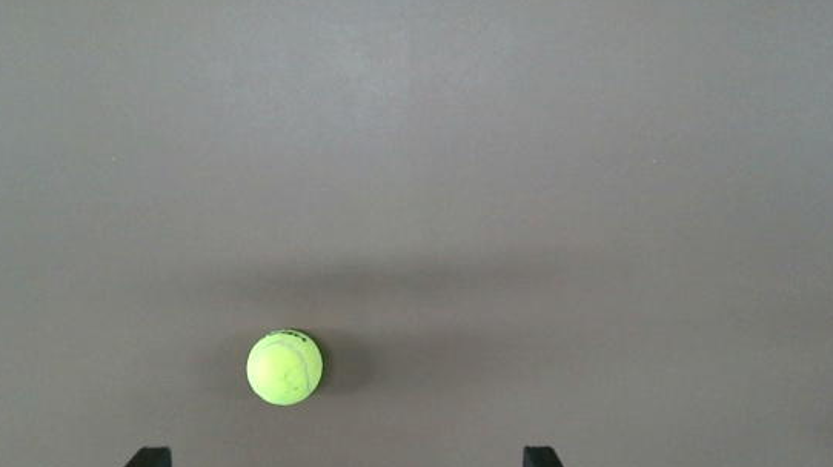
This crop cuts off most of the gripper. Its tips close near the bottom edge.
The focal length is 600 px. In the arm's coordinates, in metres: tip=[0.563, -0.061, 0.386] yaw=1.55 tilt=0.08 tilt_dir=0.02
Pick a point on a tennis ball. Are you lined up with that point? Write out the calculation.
Tennis ball: pixel (285, 367)
Where the gripper would land: (374, 229)
Error right in the picture ≈ -0.076 m
Error up in the picture ≈ -0.105 m
Picture right, in the arm's axes = (cos(yaw), sin(yaw)) = (cos(1.55), sin(1.55)) = (0.021, 1.000)
Picture up, in the arm's axes = (-sin(yaw), cos(yaw)) = (-1.000, 0.021)
Move = error right * picture right + error up * picture up = -0.076 * (0.021, 1.000) + (-0.105) * (-1.000, 0.021) = (0.103, -0.078) m
Target = tip + move = (0.563, -0.061) + (0.103, -0.078) = (0.666, -0.139) m
Distance to move = sqrt(0.103^2 + (-0.078)^2) = 0.129 m
Lined up (within 0.02 m)? 0.129 >= 0.02, so no
